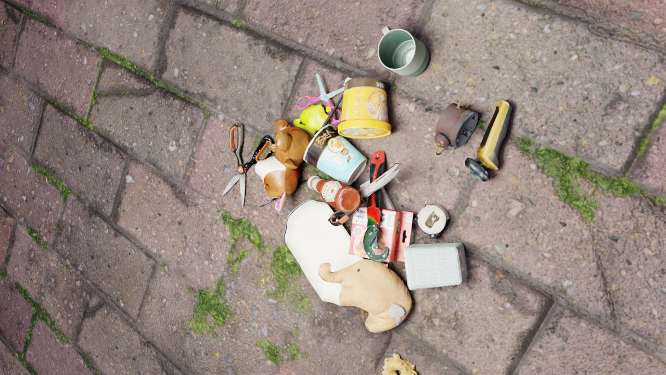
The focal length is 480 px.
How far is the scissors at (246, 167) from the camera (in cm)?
128.8
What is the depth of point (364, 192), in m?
1.05
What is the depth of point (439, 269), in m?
0.97
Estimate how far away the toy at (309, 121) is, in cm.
117.8
